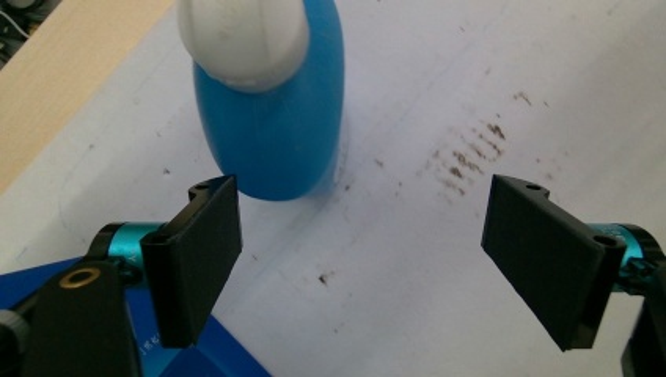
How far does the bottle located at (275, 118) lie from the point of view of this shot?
106 mm.
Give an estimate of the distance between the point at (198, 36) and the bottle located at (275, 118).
32 mm.
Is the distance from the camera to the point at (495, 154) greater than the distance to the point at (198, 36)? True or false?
True.
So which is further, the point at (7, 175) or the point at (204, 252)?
The point at (7, 175).
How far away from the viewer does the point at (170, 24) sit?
282 mm.
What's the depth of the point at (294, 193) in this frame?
126 mm.
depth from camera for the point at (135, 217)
283 mm.
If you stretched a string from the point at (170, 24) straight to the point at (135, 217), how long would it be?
164 mm.
